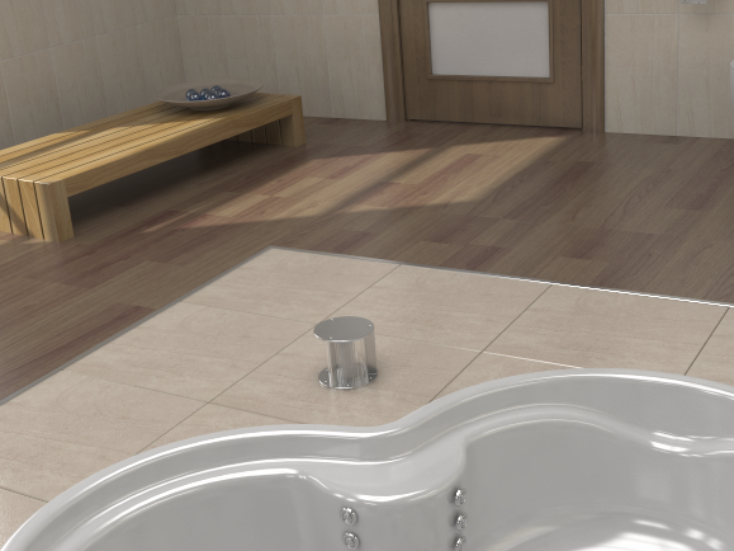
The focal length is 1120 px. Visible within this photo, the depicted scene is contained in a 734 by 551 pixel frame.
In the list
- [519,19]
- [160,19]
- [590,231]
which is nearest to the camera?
[590,231]

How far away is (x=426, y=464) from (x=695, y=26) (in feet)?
8.95

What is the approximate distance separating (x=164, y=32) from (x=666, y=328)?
3590 millimetres

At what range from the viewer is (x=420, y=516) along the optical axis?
239cm

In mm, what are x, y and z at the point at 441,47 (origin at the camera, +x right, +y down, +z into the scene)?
(341, -1039, 5127)

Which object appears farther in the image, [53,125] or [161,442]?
[53,125]

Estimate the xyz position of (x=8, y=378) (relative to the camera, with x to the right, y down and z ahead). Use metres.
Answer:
(-0.95, 0.27, 2.95)

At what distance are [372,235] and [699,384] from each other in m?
1.47

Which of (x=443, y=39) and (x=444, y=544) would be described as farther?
(x=443, y=39)

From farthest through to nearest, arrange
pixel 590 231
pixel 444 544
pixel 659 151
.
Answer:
pixel 659 151
pixel 590 231
pixel 444 544

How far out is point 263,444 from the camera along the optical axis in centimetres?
254

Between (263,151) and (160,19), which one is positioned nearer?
(263,151)

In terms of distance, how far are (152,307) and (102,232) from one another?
2.74ft

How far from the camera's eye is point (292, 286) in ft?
11.2

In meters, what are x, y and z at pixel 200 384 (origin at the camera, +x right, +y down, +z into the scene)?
(-0.42, 0.27, 2.84)

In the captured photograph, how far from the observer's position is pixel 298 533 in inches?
101

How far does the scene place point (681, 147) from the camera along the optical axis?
14.9 feet

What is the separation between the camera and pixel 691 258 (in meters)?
3.39

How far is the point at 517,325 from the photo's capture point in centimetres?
303

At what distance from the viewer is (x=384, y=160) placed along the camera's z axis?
4702 mm

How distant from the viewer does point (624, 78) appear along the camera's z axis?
4.72m

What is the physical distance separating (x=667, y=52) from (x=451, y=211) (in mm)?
1297

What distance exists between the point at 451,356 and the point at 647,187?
1.53 meters
